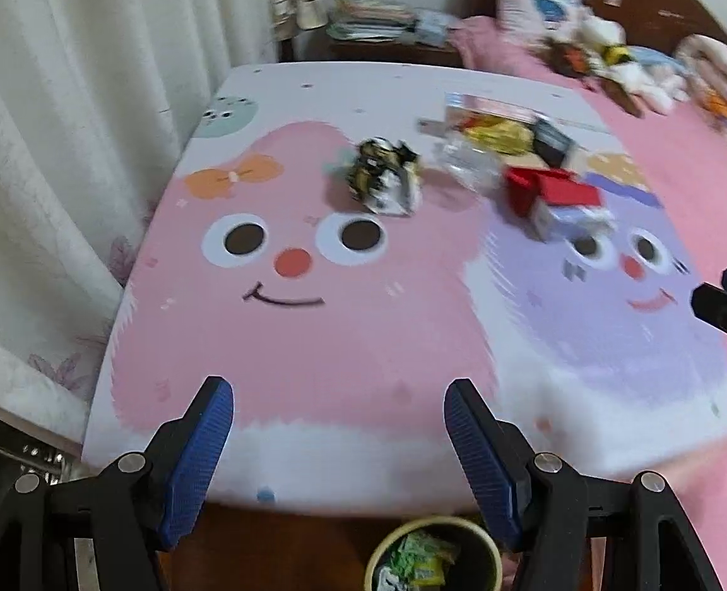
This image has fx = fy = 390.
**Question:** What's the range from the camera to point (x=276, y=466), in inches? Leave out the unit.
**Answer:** 9.9

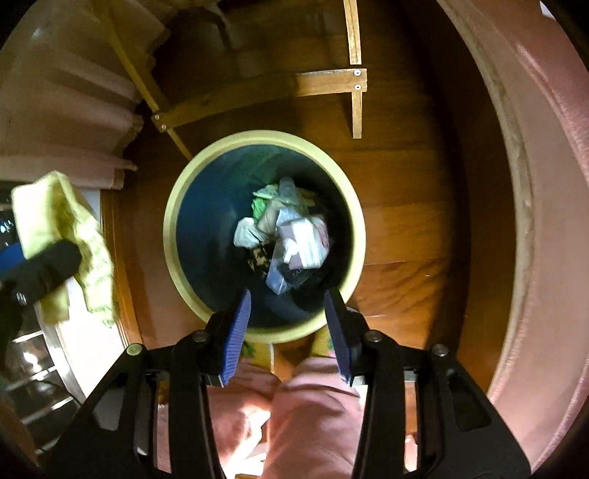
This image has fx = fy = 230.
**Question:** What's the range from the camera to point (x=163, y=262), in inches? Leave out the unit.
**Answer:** 21.5

